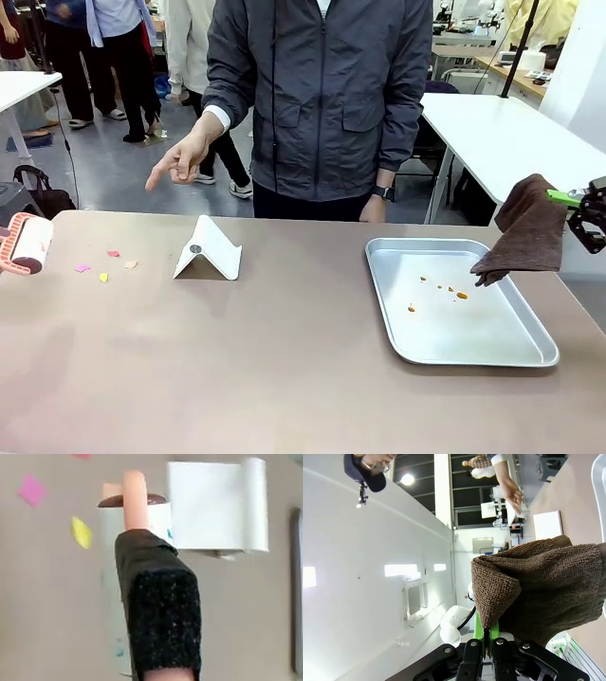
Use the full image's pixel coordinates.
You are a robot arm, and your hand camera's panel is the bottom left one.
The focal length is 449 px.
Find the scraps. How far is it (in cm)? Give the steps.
Pixel: (81, 533)
Edge pixels: (74, 516), (89, 547)
Size in pixels = √((89 - 74)² + (547 - 516)²) = 34 px
Actual size ≈ 3.0 cm
Distance from the camera = focal length · actual size / size in pixels = 449 · 3.0 / 34 = 39.6 cm
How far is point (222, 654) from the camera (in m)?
0.62
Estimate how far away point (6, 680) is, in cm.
32.7
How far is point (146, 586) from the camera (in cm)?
10.7
